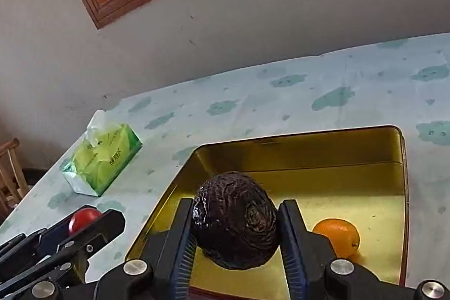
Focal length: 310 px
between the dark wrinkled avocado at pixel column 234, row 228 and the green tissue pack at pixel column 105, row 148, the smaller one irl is the dark wrinkled avocado.
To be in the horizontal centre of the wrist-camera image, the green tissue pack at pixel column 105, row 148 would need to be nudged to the right.
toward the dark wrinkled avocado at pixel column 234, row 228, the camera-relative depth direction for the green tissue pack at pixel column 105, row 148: closer
